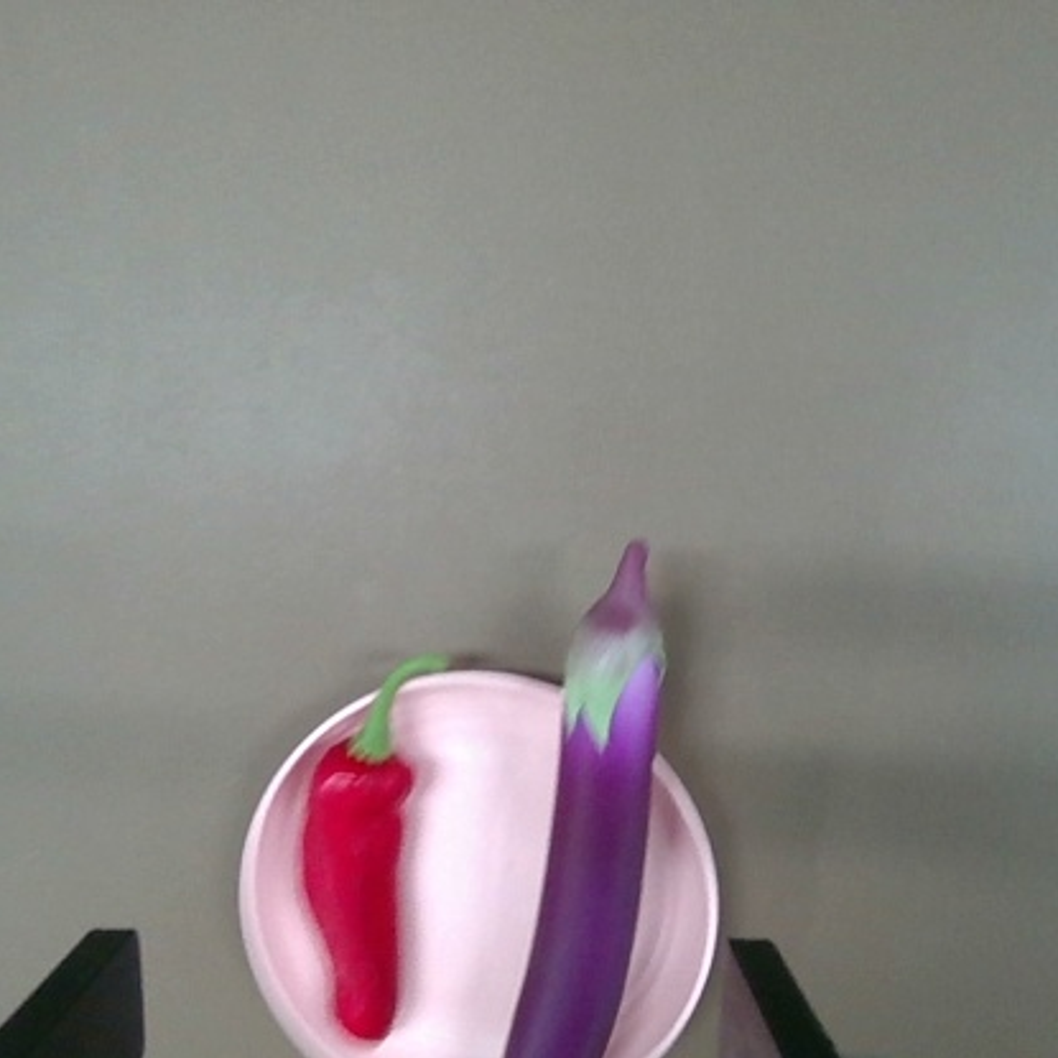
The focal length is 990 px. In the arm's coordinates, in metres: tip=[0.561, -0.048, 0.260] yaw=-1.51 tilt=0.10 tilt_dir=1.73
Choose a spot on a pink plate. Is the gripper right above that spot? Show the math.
Pink plate: pixel (478, 732)
Going straight down, the gripper lands at: (533, 713)
Gap right in the picture ~ -0.025 m
Gap up in the picture ~ -0.010 m
Picture right, in the arm's axes = (cos(yaw), sin(yaw)) = (cos(-1.51), sin(-1.51)) = (0.061, -0.998)
Picture up, in the arm's axes = (-sin(yaw), cos(yaw)) = (0.998, 0.061)
Move = gap right * picture right + gap up * picture up = -0.025 * (0.061, -0.998) + (-0.010) * (0.998, 0.061) = (-0.012, 0.024) m
New position = tip + move = (0.561, -0.048) + (-0.012, 0.024) = (0.549, -0.024) m
Length of the move = sqrt((-0.012)**2 + 0.024**2) = 0.027 m
Lined up (within 0.02 m)? 0.027 >= 0.02, so no
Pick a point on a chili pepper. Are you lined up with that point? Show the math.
Chili pepper: pixel (360, 778)
Going straight down, the gripper lands at: (533, 713)
Gap right in the picture ~ -0.066 m
Gap up in the picture ~ -0.020 m
Picture right, in the arm's axes = (cos(yaw), sin(yaw)) = (cos(-1.51), sin(-1.51)) = (0.061, -0.998)
Picture up, in the arm's axes = (-sin(yaw), cos(yaw)) = (0.998, 0.061)
Move = gap right * picture right + gap up * picture up = -0.066 * (0.061, -0.998) + (-0.020) * (0.998, 0.061) = (-0.024, 0.065) m
New position = tip + move = (0.561, -0.048) + (-0.024, 0.065) = (0.537, 0.017) m
Length of the move = sqrt((-0.024)**2 + 0.065**2) = 0.069 m
Lined up (within 0.02 m)? 0.069 >= 0.02, so no
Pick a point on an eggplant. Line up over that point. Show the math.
Eggplant: pixel (574, 980)
Going straight down, the gripper lands at: (533, 713)
Gap right in the picture ~ 0.017 m
Gap up in the picture ~ -0.090 m
Picture right, in the arm's axes = (cos(yaw), sin(yaw)) = (cos(-1.51), sin(-1.51)) = (0.061, -0.998)
Picture up, in the arm's axes = (-sin(yaw), cos(yaw)) = (0.998, 0.061)
Move = gap right * picture right + gap up * picture up = 0.017 * (0.061, -0.998) + (-0.090) * (0.998, 0.061) = (-0.089, -0.022) m
New position = tip + move = (0.561, -0.048) + (-0.089, -0.022) = (0.472, -0.070) m
Length of the move = sqrt((-0.089)**2 + (-0.022)**2) = 0.092 m
Already lined up (within 0.02 m)? 0.092 >= 0.02, so no
